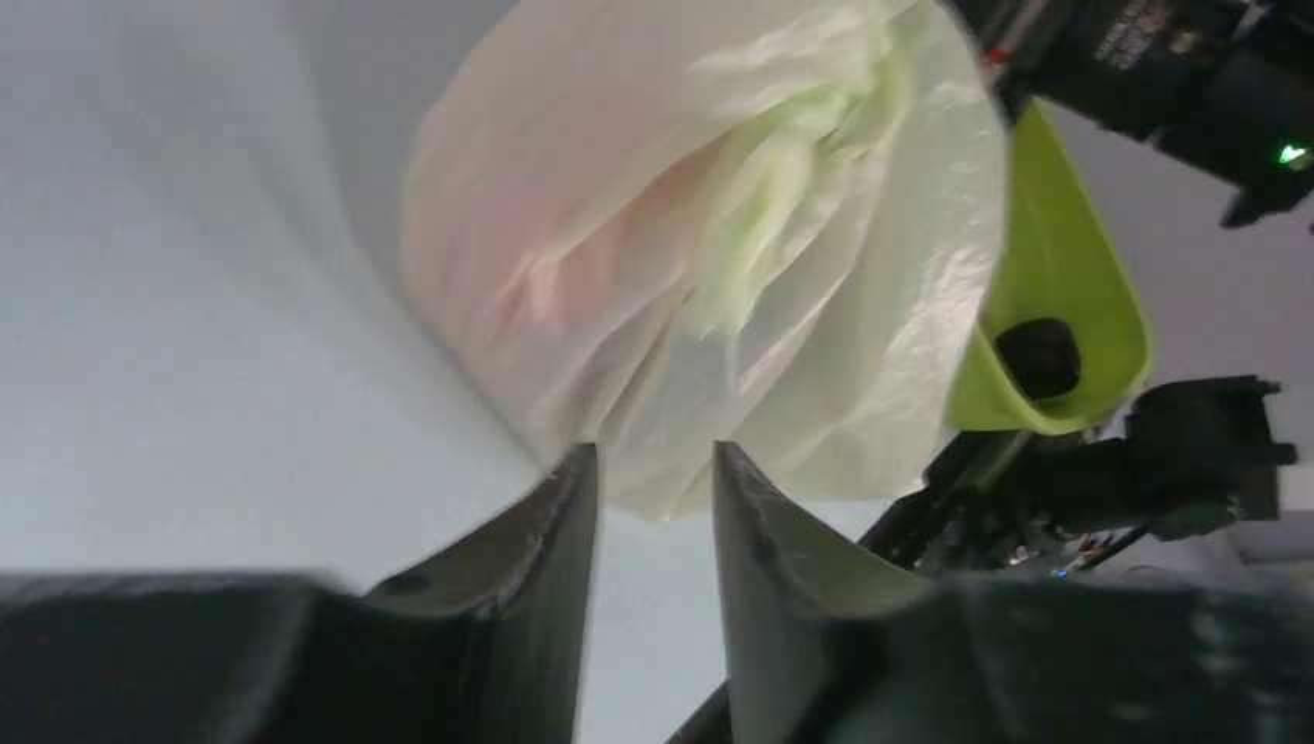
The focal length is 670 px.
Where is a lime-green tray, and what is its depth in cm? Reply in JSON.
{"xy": [1060, 279], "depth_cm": 57.9}
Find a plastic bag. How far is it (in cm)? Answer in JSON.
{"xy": [708, 174], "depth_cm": 21.8}
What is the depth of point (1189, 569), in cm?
61.8
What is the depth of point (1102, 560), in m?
0.52
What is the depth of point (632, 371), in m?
0.23
